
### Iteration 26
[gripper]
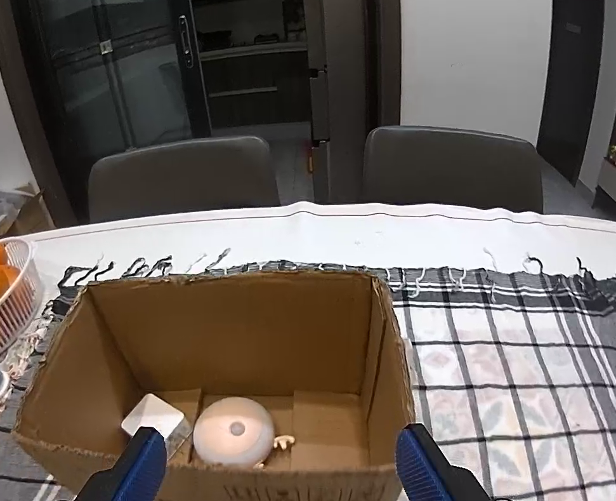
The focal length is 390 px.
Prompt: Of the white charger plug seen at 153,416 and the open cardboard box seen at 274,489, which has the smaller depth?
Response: The open cardboard box

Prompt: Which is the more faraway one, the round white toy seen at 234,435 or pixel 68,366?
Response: The round white toy seen at 234,435


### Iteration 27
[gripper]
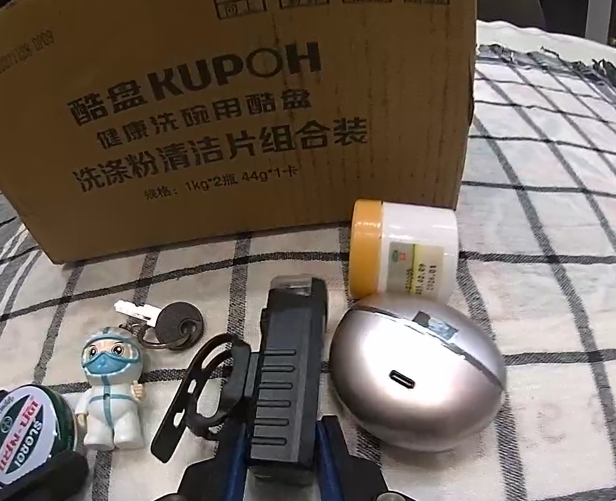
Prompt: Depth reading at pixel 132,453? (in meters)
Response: 0.125 meters


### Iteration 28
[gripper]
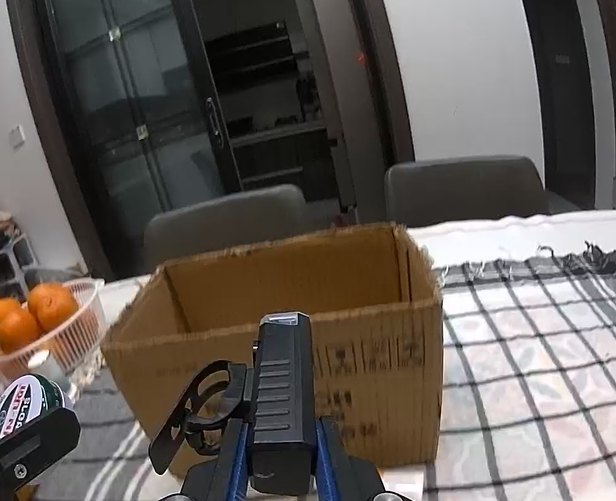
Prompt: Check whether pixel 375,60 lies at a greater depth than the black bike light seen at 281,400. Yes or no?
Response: Yes

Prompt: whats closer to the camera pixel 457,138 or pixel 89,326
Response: Pixel 89,326


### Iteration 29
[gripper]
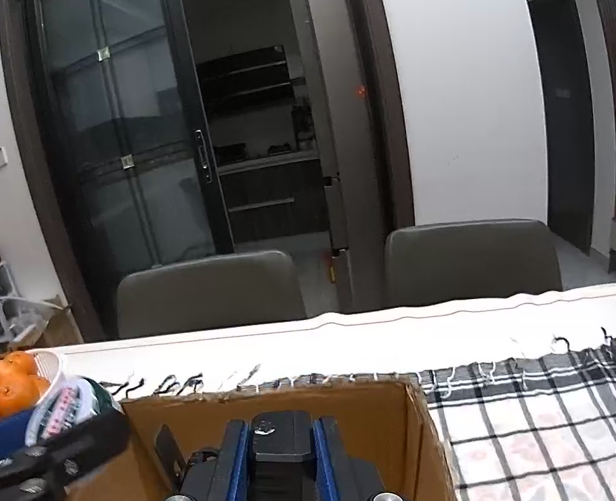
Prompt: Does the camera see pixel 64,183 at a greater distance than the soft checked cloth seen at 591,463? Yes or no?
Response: Yes

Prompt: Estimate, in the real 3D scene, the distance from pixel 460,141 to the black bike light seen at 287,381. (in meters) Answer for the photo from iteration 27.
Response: 0.124 meters

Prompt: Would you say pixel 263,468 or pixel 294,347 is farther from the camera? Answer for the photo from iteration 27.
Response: Pixel 294,347

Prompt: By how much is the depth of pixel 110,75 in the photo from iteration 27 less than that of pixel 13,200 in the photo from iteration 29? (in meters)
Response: 1.297 meters

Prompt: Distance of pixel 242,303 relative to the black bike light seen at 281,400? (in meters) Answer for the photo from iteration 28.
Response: 0.284 meters

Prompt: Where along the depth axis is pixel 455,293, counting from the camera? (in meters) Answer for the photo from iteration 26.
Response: 0.470 meters

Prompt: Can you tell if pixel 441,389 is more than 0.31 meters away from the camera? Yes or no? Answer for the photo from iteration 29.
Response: Yes

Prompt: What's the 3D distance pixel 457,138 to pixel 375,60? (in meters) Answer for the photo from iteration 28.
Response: 0.440 meters

